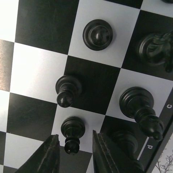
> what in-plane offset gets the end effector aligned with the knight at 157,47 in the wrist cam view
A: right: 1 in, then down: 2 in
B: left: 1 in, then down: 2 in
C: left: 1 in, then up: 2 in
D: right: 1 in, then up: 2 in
D
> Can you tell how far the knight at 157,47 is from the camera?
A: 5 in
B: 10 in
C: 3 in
C
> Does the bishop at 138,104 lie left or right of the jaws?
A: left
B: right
B
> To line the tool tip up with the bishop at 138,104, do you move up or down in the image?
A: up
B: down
A
